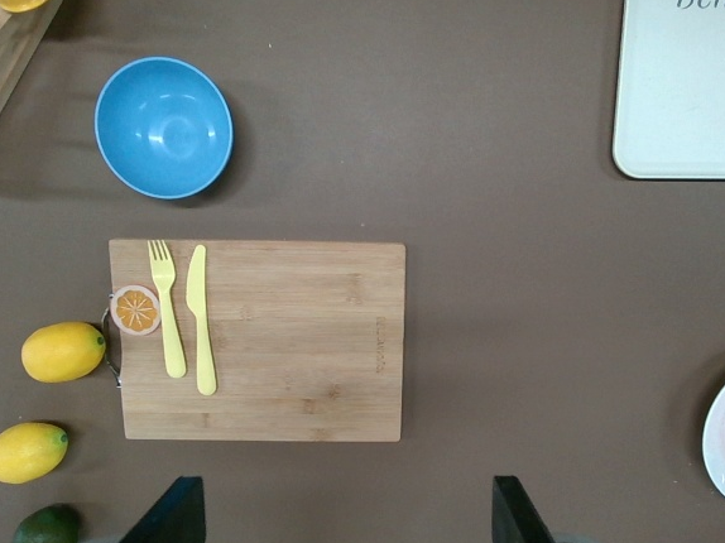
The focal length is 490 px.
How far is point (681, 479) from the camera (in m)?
0.622
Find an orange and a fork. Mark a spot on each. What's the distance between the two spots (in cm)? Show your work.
Orange: pixel (133, 306), depth ≈ 55.0 cm
Fork: pixel (162, 262), depth ≈ 54.1 cm
Offset across the image ≈ 6.2 cm
Depth offset = 55.0 − 54.1 = 0.9 cm
Total distance = √(offset across the image² + depth offset²) = √(6.2² + 0.9²) = 6.3 cm
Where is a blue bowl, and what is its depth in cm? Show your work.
Location: (164, 126)
Opposite edges: (163, 57), (163, 197)
Span in the image = 197 − 57 = 140 px
Physical span ≈ 13.6 cm
Distance = focal length × physical span ÷ span in the image = 490 × 13.6 ÷ 140 = 47.6 cm
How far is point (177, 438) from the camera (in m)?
0.584
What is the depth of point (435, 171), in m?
0.548
